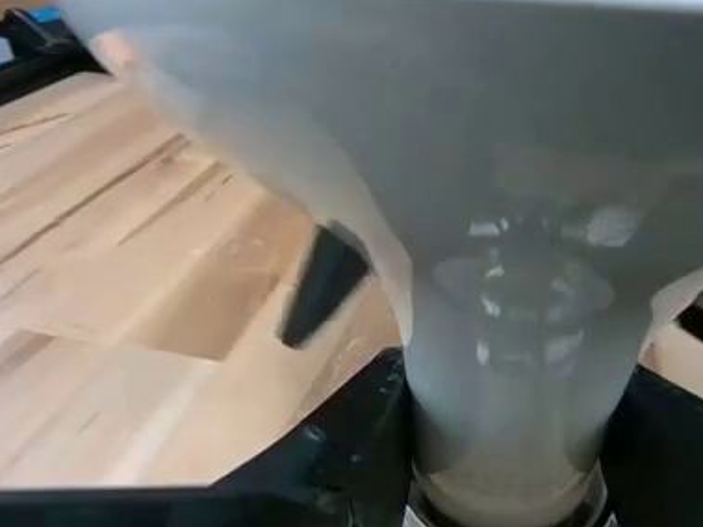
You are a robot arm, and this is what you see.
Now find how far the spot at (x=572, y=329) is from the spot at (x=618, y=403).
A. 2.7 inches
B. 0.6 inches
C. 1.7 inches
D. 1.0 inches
D.
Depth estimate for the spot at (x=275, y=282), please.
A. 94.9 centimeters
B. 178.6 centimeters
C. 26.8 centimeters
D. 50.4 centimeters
C.
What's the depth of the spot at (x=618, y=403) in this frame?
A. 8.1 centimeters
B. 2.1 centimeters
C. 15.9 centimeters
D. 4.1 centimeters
A.
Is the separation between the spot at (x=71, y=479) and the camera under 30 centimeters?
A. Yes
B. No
A.
